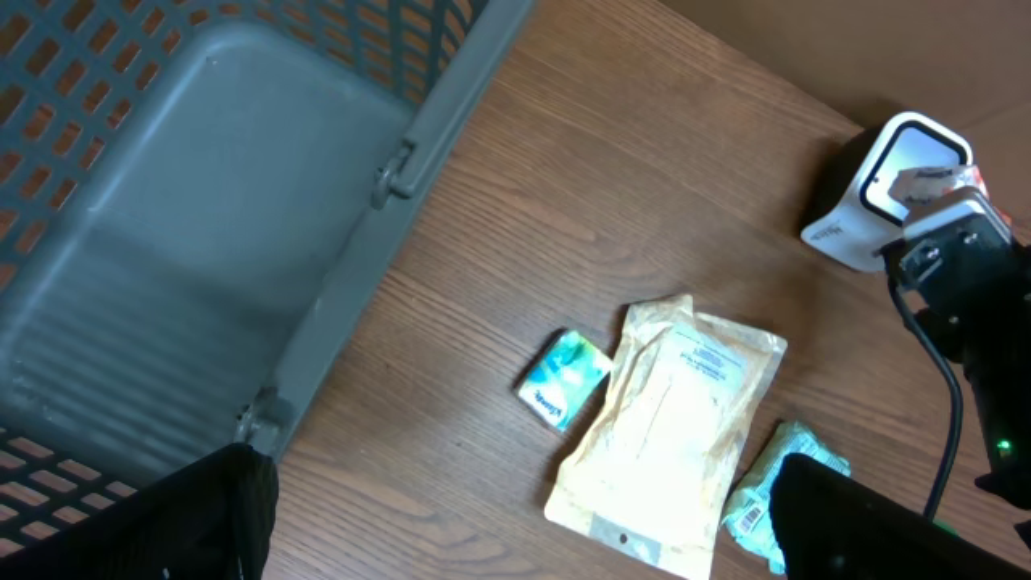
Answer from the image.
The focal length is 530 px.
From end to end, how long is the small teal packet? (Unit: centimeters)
7 cm
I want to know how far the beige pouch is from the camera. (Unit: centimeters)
44 cm
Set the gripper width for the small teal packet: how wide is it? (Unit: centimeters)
5 cm
